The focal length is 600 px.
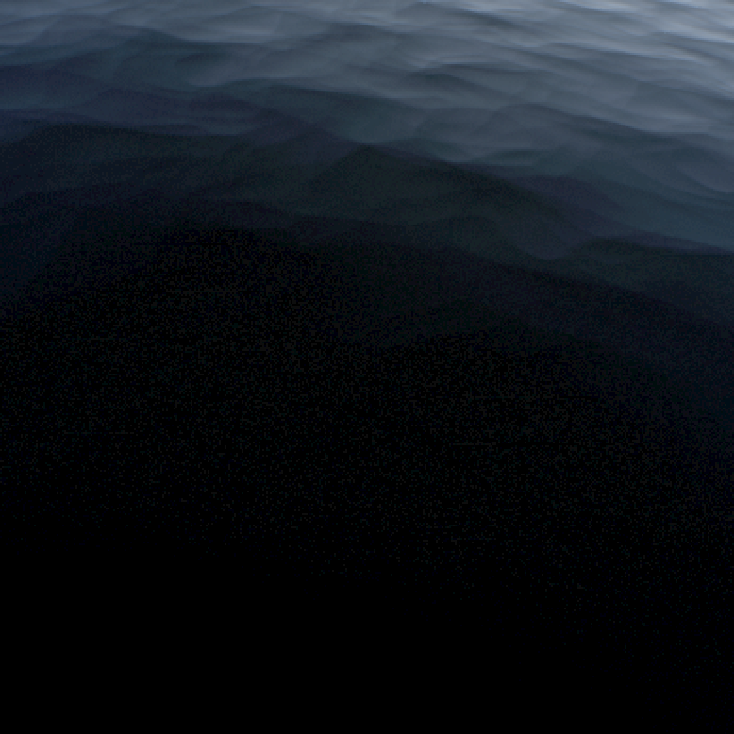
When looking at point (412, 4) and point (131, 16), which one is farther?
point (412, 4)

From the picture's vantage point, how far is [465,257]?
16.7 m

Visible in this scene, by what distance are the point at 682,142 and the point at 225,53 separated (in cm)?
1958

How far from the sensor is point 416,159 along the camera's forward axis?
2044 centimetres

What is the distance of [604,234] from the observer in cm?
1859

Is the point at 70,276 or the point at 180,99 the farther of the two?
the point at 180,99

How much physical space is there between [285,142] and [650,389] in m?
13.8

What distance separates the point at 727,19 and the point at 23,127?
47.0 metres

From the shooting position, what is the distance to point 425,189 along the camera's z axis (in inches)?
752

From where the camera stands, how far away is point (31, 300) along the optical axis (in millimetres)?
13362

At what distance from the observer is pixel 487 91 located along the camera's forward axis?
25955 millimetres

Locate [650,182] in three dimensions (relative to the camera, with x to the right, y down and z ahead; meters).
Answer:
(10.35, -6.83, 21.69)

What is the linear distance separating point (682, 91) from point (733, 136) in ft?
16.6

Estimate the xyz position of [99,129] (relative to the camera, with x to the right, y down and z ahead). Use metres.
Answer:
(-8.59, -7.69, 19.08)

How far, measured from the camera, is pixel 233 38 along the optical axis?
1040 inches

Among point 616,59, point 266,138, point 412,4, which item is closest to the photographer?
point 266,138

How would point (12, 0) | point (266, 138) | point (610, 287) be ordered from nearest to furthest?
point (610, 287)
point (266, 138)
point (12, 0)

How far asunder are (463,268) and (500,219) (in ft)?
10.5

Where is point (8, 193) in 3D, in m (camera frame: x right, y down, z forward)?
(-9.61, -4.71, 16.05)

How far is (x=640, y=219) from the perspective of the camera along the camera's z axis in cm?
1957

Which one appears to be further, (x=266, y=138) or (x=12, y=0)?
(x=12, y=0)

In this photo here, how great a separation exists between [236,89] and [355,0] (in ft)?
49.9

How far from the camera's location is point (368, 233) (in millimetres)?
16972
